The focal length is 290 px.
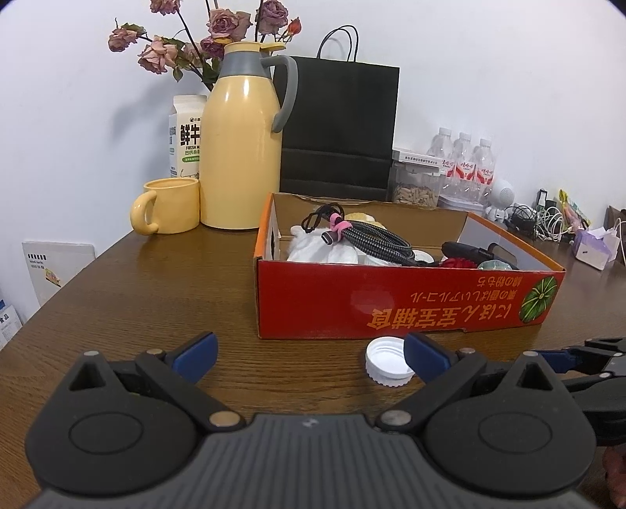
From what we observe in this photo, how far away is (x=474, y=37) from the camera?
51.6 centimetres

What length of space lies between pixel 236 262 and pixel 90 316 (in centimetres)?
18.5

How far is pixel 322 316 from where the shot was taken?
217mm

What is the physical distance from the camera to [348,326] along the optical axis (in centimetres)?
22.4

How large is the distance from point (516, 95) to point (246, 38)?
2.390 feet

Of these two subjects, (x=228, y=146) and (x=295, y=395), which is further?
(x=228, y=146)

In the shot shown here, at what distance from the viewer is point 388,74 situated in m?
0.480

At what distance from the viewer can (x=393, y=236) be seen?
313mm

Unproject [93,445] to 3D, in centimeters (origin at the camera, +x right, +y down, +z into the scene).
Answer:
(-4.6, 3.8, 3.9)

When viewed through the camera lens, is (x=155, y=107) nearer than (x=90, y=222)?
Yes

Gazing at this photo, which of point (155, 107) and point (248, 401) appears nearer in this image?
point (248, 401)

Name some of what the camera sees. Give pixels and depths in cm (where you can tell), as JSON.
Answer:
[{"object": "yellow thermos jug", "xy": [241, 149], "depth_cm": 40.7}, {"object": "white bottle cap", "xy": [387, 362], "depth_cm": 19.1}, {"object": "black paper bag", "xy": [339, 125], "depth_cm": 53.5}, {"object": "yellow mug", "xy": [168, 206], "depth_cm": 40.5}, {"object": "coiled braided cable", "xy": [376, 237]}, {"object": "red cardboard box", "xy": [391, 309], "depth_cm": 22.0}]

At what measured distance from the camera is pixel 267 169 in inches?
17.31

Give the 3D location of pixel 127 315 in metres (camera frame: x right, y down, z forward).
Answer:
(-0.171, 0.051, 0.231)

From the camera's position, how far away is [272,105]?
0.404m

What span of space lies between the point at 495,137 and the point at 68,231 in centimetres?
131.5

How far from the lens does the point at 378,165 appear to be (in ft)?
1.836

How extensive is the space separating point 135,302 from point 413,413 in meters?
0.276
